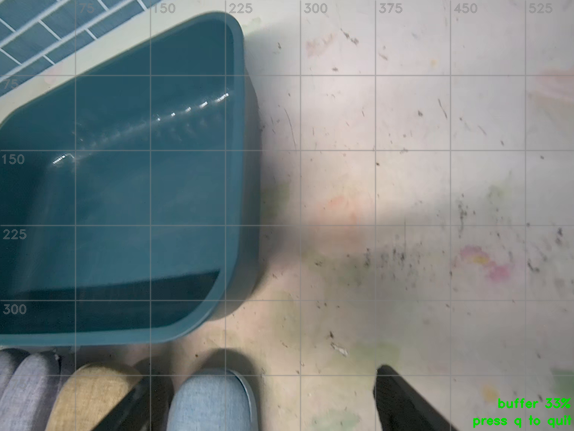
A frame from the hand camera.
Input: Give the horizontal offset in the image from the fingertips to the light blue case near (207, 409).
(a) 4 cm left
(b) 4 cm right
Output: a
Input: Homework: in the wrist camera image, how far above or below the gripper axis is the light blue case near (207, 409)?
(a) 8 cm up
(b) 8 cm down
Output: b
